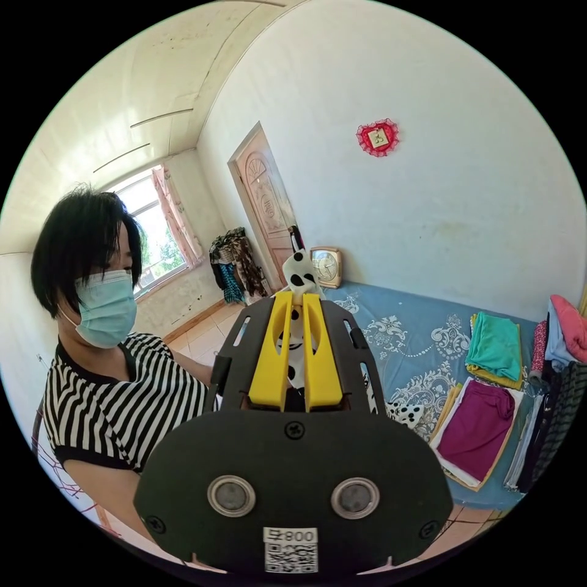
Input: does pixel column 356, row 247 exceed 1 meter in distance from the camera
True or false?
Output: true
Input: quick check: pixel column 274, row 208 or pixel column 195, row 335 closer to cam? Reply in plain English.
Output: Pixel column 274, row 208, it seems.
Input: Guess how far pixel column 206, row 280 is from the lens. Measure in m. Reply in plain English.
Output: That's 3.38 meters.
Input: What depth does the camera see pixel column 312, row 202 at, in m? Reply in plain English.
Output: Its depth is about 1.55 meters.
Input: In this picture, how far from the camera is pixel column 203, row 215, in m? Reply in plain English.
Output: The camera is 3.05 meters from pixel column 203, row 215.
